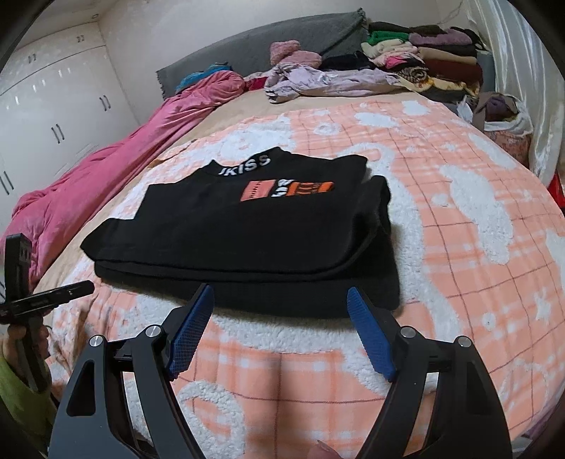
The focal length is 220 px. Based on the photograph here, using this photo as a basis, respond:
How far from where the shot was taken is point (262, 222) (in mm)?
183

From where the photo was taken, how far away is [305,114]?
55.6cm

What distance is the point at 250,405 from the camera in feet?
0.409

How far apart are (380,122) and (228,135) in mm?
425

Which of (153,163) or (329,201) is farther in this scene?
(153,163)

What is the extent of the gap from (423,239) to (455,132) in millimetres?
350

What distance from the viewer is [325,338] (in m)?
0.150

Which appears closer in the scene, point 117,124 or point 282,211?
point 282,211

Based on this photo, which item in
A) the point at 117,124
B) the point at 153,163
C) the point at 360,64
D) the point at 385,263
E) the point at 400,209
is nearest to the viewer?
the point at 385,263

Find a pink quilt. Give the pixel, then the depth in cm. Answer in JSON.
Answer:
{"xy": [105, 170], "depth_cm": 61.7}

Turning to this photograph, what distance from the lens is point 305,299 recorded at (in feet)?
0.536

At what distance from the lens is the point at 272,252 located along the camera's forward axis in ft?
0.555

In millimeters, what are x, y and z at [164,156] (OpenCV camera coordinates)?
(-409, -264, 648)

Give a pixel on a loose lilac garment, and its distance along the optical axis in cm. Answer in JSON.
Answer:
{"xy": [317, 81], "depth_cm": 79.0}

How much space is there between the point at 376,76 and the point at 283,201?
0.778 meters

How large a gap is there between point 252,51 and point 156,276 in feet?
6.893

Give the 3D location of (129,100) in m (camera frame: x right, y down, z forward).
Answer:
(-2.012, -1.736, 1.934)

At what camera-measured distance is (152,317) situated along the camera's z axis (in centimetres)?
19.8

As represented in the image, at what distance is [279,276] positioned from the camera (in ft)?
0.546
